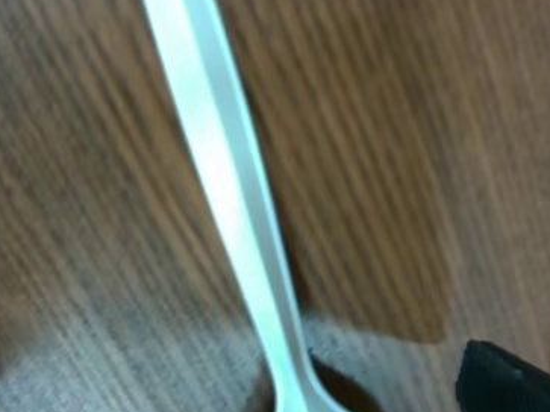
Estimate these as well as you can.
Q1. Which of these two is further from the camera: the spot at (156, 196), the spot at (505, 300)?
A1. The spot at (505, 300)

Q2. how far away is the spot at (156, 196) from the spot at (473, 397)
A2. About 0.069 m

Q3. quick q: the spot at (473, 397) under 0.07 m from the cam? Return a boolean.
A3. False

